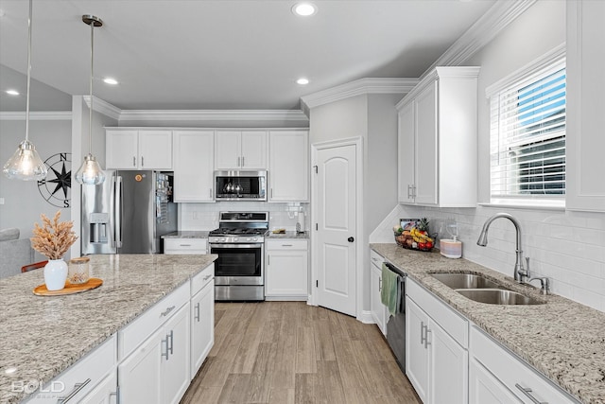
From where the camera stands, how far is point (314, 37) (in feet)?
8.75

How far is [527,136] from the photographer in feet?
6.75

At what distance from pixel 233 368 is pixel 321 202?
2.12m

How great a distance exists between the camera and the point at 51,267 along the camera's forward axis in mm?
1650

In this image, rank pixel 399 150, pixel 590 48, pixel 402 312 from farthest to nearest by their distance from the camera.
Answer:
pixel 399 150, pixel 402 312, pixel 590 48

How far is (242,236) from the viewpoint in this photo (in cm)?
438

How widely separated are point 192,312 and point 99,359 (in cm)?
110

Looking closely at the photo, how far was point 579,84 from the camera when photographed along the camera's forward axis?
1238mm

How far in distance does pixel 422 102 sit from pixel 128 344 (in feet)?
8.96

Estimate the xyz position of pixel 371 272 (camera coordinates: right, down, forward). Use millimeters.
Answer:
(754, 781, 3609)

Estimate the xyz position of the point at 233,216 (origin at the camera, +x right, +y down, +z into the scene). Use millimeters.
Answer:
(-1040, 212, 4906)

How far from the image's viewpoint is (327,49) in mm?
2885

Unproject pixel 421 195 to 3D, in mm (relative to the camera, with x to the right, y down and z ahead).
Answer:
(1062, -59, 2936)

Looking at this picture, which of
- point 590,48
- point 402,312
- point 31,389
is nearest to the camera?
point 31,389

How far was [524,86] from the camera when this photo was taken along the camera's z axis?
81.0 inches

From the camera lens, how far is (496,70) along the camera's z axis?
230 cm

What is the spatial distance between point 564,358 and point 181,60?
340 centimetres

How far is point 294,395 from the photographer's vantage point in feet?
7.63

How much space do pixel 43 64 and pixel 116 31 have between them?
1.25 meters

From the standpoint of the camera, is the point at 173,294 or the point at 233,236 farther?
the point at 233,236

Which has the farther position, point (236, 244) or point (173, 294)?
point (236, 244)

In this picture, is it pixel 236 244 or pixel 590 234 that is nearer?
pixel 590 234

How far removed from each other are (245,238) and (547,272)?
10.8ft
